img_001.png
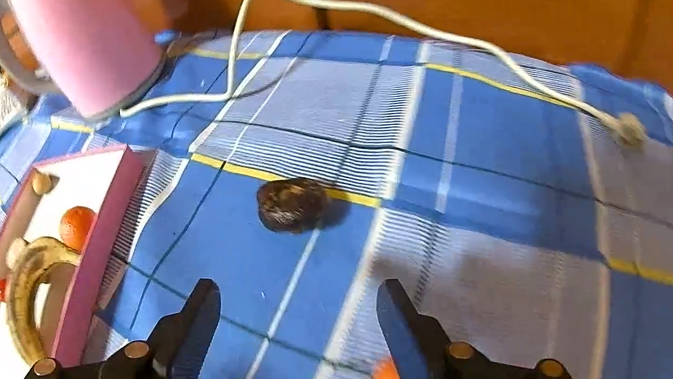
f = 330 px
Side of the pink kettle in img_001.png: left.
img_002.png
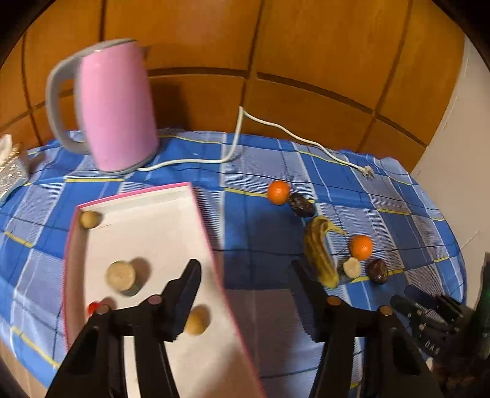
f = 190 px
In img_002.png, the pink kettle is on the left.
